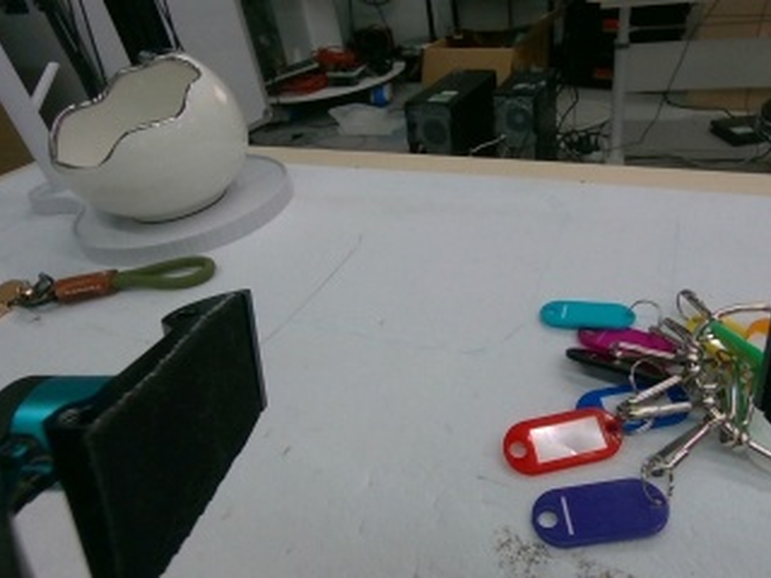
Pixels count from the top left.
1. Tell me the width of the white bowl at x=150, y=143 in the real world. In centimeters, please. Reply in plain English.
From the image, the width of the white bowl at x=150, y=143 is estimated at 12.2 cm.
